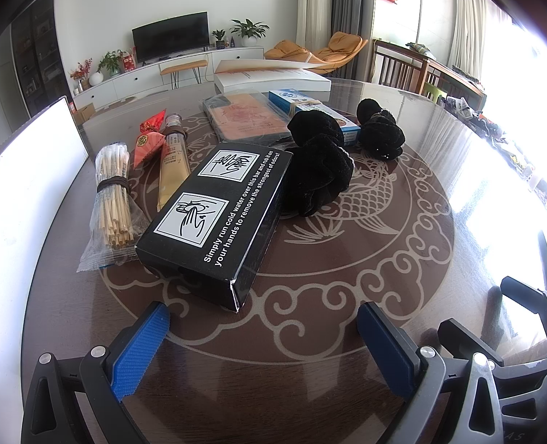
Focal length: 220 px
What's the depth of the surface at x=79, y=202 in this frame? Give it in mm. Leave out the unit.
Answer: 166
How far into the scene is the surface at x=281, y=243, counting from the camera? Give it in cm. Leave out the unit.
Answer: 14.2
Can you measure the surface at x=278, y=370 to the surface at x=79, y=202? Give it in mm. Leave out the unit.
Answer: 237
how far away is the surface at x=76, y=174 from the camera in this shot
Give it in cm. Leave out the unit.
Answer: 19.7
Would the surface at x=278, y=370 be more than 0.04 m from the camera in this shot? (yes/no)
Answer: Yes
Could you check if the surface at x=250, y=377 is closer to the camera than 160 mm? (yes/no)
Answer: Yes
